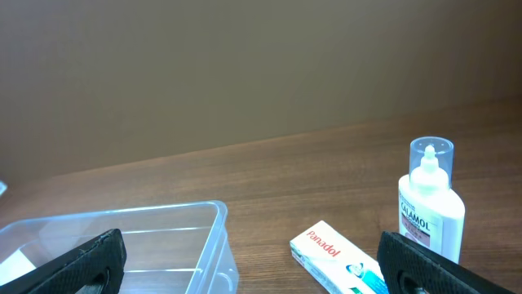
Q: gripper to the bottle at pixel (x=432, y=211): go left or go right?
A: right
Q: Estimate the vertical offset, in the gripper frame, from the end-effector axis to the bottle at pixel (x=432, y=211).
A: down 64 mm
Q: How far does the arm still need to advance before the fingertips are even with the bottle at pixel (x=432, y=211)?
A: 100 mm
